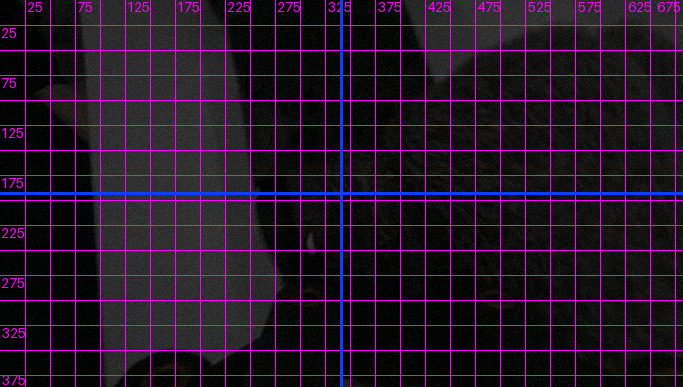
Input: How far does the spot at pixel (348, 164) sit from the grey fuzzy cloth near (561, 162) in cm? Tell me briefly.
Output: Around 5.5 cm, point to point.
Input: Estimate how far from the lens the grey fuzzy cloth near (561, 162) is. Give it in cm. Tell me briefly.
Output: 10.8 cm or so.
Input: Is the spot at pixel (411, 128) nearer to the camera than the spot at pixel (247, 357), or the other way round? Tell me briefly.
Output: The spot at pixel (247, 357) is the nearer one.
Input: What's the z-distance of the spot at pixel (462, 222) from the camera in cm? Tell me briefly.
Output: Around 9.8 cm.
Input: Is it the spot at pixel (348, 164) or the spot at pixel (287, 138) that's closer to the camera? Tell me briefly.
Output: That's the spot at pixel (348, 164).
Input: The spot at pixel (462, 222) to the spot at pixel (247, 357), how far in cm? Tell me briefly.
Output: Estimated: 5.8 cm.
